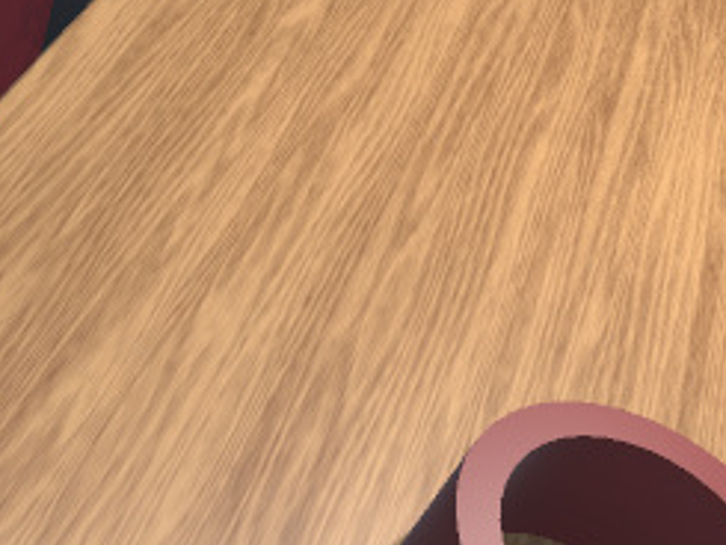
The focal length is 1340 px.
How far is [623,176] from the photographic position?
1.803 feet

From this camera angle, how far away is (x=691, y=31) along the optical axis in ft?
2.144

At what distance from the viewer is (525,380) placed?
1.465 ft

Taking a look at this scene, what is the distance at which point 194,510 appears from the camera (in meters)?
0.361

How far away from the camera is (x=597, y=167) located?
0.547 metres

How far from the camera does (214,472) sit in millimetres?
373
